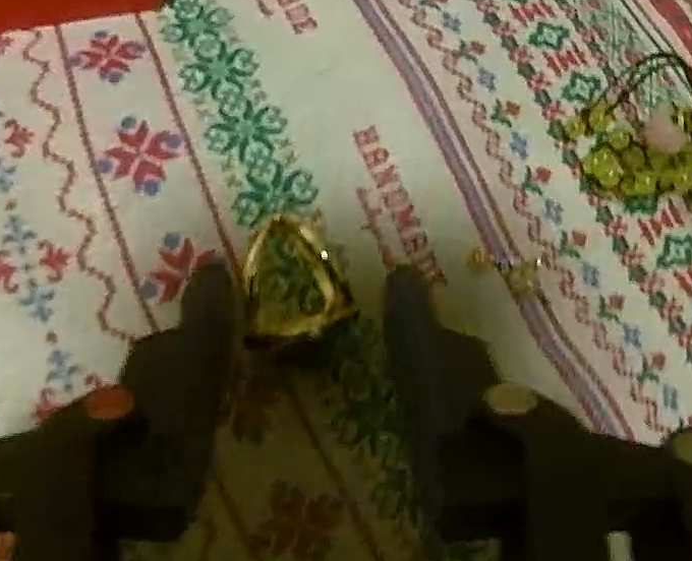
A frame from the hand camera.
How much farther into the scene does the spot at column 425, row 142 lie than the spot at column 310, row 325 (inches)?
Estimated 1.0 inches.

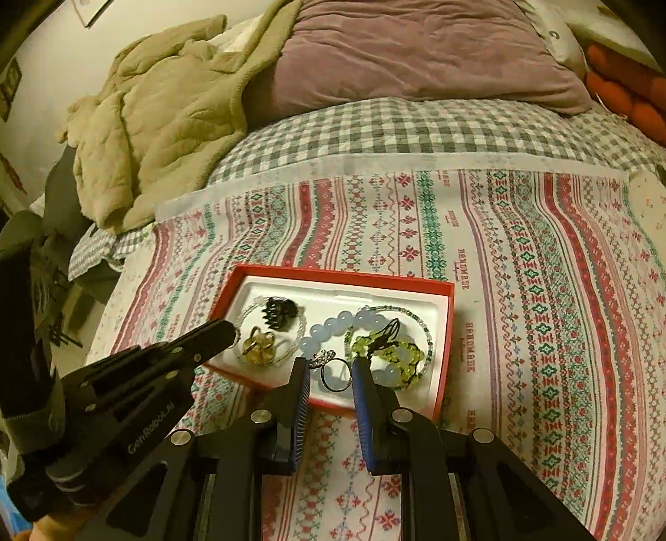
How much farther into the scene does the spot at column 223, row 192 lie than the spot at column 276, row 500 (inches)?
Estimated 8.7 inches.

